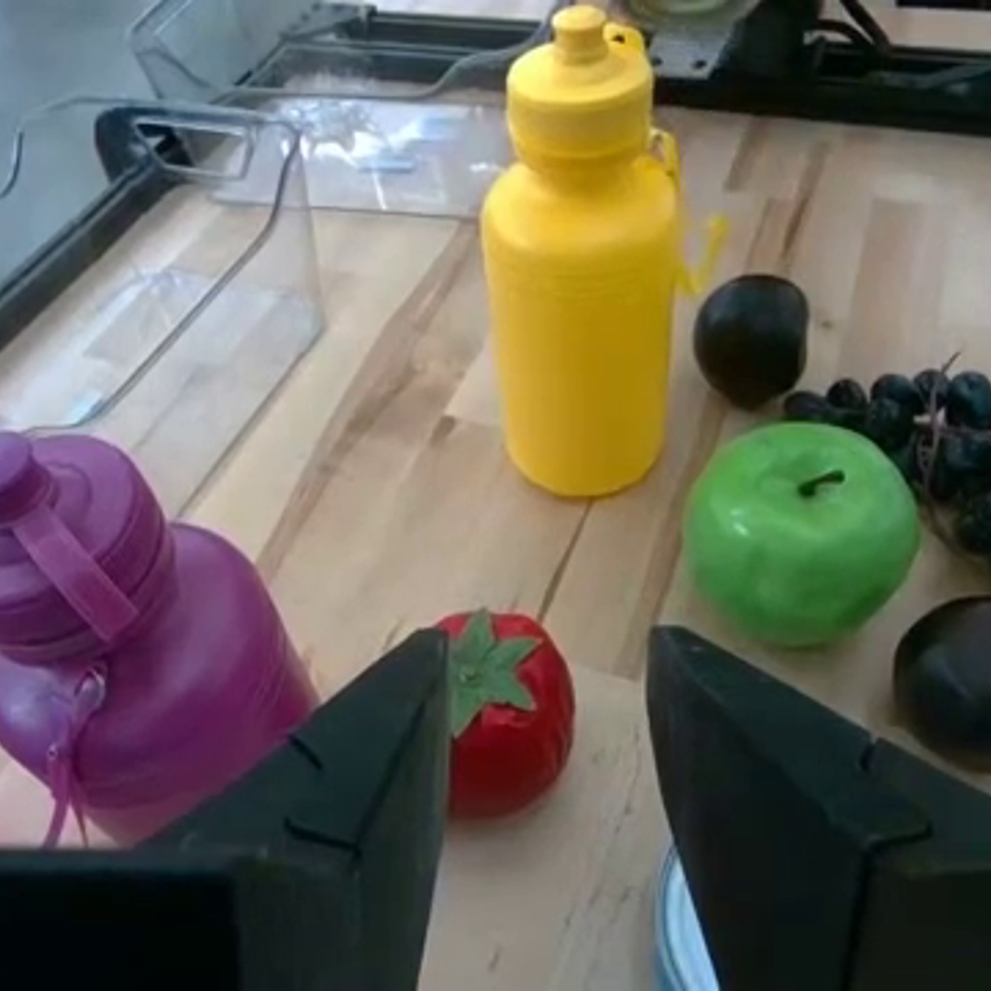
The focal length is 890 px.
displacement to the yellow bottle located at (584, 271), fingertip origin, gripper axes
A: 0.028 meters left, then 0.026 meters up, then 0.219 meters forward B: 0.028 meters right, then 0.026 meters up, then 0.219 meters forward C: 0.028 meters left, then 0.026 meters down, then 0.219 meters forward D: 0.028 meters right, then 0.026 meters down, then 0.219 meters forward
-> B: 0.028 meters right, then 0.026 meters up, then 0.219 meters forward
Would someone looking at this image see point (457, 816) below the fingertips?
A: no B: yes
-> B: yes
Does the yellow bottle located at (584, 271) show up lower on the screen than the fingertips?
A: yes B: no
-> B: no
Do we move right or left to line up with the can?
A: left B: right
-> B: right
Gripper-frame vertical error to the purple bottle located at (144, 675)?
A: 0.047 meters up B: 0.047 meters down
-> B: 0.047 meters down
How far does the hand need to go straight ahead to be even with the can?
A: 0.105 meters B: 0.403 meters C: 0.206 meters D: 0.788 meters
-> A: 0.105 meters
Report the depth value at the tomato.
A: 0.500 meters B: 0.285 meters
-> B: 0.285 meters
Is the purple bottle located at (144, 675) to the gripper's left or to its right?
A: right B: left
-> B: left
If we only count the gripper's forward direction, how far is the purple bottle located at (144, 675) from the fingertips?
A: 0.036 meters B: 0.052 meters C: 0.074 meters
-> C: 0.074 meters
